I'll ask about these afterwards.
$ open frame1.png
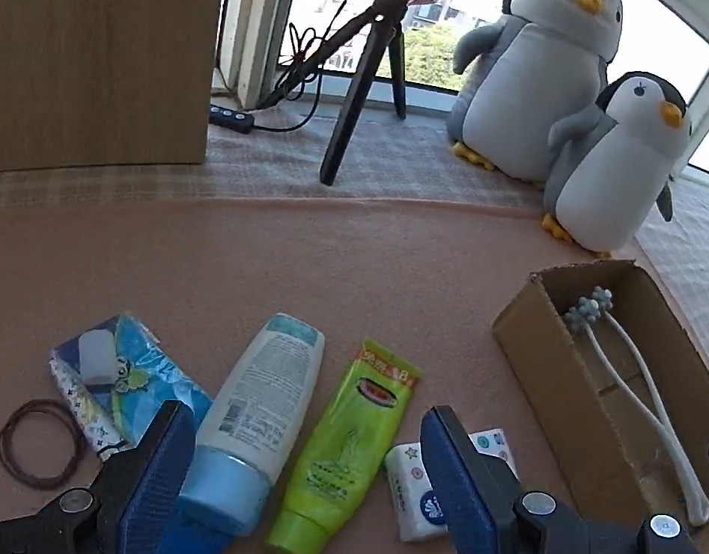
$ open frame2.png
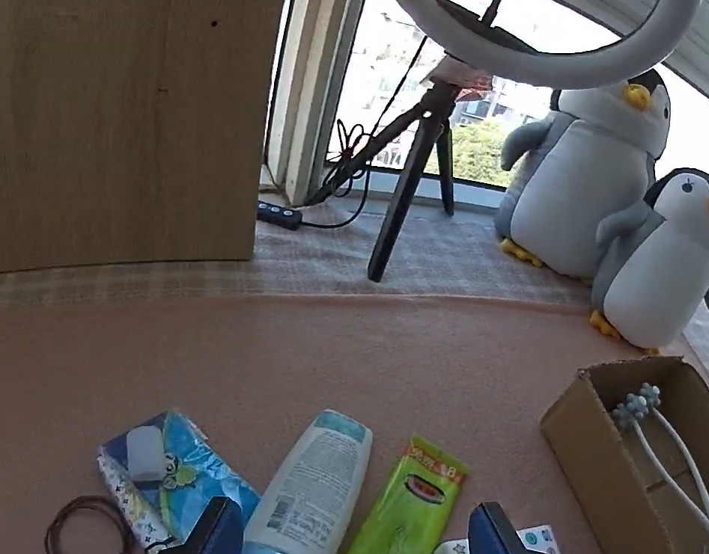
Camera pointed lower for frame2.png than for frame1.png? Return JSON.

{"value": "no"}

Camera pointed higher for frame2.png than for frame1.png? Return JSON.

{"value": "yes"}

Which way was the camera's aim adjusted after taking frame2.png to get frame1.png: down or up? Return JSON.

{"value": "down"}

